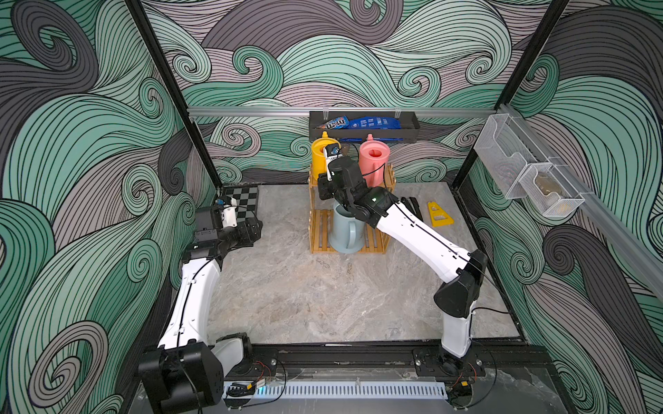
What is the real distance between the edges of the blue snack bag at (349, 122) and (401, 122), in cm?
19.9
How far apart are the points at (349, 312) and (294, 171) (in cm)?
68.6
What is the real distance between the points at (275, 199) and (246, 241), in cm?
48.2
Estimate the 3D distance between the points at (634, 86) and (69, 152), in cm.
124.8
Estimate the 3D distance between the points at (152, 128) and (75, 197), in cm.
34.1
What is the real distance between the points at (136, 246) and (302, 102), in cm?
73.4
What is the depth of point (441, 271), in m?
0.487
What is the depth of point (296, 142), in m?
1.110
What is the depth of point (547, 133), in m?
0.766
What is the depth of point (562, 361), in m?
0.724
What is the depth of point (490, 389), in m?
0.695
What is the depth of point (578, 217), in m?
0.677
